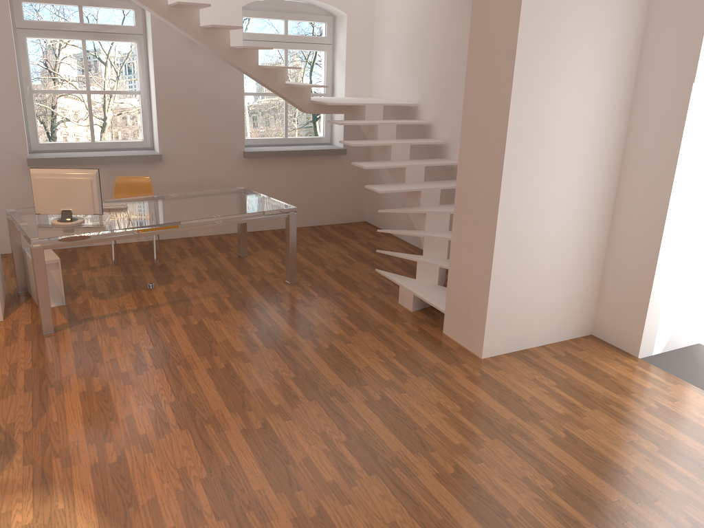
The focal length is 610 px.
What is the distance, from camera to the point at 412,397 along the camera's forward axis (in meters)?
3.93

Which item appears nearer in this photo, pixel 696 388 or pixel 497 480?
pixel 497 480

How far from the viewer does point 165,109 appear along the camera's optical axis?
22.1 feet

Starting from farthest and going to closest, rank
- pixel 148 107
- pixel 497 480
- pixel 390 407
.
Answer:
pixel 148 107
pixel 390 407
pixel 497 480

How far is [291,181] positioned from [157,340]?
354 cm

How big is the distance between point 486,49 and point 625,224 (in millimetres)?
1693

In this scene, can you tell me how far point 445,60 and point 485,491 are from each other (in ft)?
15.2

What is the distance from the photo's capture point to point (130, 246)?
684 cm

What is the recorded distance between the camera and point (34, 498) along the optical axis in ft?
9.59

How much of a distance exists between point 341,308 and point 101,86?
17.2 feet

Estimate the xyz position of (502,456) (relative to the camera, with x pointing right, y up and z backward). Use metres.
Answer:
(0.83, -1.06, -3.36)

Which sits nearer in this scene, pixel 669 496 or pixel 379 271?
pixel 669 496

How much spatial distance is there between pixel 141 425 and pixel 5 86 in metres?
4.25

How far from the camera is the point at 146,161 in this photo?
265 inches

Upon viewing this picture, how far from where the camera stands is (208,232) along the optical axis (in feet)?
24.2

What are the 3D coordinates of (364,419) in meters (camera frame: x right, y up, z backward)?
(0.08, -0.94, -3.67)

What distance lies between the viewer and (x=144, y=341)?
4574 mm

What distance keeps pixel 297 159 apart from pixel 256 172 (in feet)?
1.79

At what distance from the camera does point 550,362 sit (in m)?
4.47

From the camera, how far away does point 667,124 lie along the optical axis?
4176mm

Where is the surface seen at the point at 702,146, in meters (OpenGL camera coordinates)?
(2.42, 0.81, -4.21)

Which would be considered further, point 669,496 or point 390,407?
point 390,407

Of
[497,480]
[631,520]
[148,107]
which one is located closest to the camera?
[631,520]
